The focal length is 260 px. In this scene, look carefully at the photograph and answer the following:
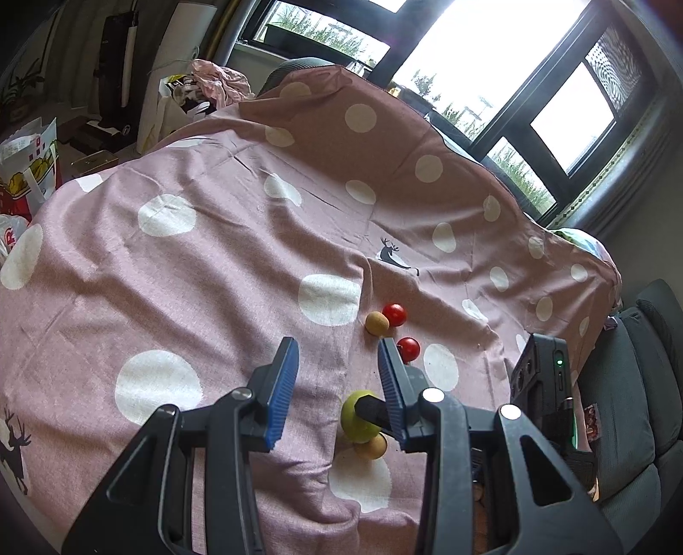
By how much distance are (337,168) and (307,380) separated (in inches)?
16.58

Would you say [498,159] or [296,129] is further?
[498,159]

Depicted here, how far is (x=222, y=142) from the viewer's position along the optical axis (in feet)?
1.128

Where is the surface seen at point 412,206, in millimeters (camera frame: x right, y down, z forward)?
(147, -152, 520)

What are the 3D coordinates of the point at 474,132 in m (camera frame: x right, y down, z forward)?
(0.655, -0.732, 1.035)

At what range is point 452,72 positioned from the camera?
0.865 meters

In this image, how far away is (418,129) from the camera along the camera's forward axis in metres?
0.494

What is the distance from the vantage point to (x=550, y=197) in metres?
1.131

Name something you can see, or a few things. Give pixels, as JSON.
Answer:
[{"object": "paper bag", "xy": [30, 171]}]

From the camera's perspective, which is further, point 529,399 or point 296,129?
point 296,129

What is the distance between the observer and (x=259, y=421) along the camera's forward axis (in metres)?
0.070

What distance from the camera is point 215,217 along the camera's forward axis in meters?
0.257

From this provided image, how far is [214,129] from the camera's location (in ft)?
1.178

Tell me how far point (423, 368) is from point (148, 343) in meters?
0.290

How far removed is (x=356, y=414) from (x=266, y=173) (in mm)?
336

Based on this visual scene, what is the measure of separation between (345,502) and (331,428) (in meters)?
0.062

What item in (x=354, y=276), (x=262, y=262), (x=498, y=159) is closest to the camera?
(x=262, y=262)

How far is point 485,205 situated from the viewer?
22.06 inches
